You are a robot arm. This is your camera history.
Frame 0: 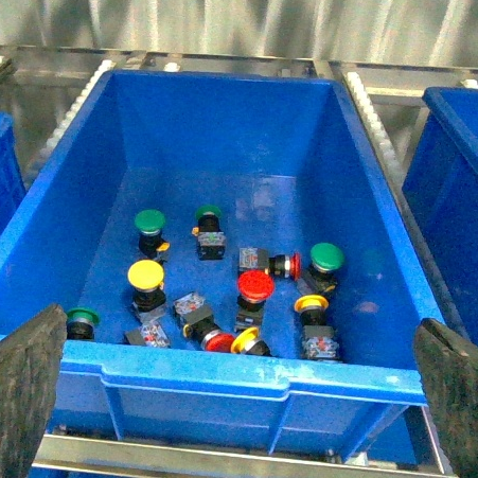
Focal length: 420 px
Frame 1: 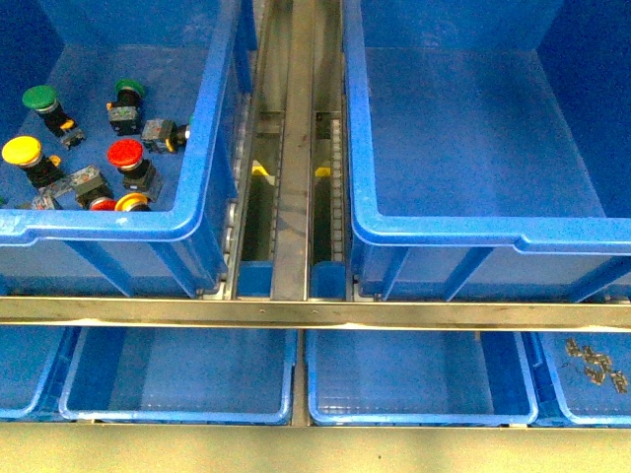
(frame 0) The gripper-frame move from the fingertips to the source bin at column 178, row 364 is 0.8 inches left, 5.7 inches down and 4.6 inches forward.
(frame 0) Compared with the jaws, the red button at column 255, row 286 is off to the right.
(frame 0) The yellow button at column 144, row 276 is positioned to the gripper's left.
